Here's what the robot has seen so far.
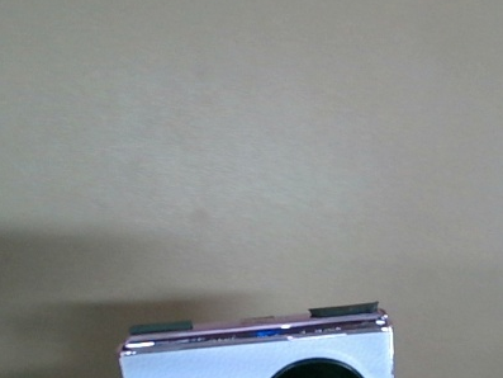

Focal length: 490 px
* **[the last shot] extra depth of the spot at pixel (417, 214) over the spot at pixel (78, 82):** 0.04 m
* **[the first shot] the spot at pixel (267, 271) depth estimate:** 0.24 m
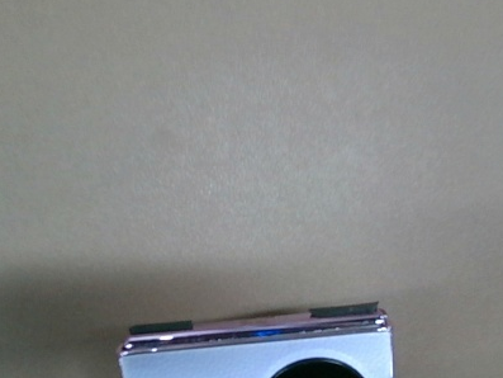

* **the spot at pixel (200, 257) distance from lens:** 0.18 m
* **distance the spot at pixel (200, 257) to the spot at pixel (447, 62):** 0.12 m
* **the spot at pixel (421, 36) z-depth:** 0.20 m
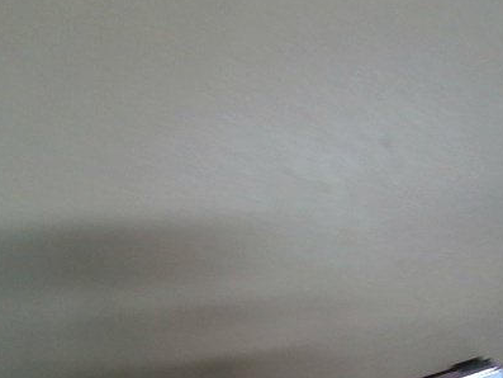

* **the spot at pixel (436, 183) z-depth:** 0.26 m
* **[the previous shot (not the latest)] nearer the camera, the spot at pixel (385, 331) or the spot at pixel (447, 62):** the spot at pixel (385, 331)
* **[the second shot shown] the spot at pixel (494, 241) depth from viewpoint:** 0.19 m
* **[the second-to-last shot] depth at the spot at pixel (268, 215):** 0.18 m
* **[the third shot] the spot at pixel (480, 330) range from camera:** 0.26 m
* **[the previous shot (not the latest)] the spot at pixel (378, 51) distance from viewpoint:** 0.19 m
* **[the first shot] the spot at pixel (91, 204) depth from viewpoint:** 0.22 m
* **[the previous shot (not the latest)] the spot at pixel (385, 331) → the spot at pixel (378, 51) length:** 0.11 m
